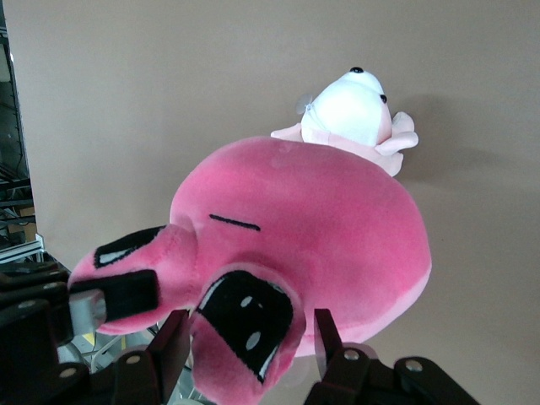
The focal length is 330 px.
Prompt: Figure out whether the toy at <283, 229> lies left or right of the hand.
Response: right

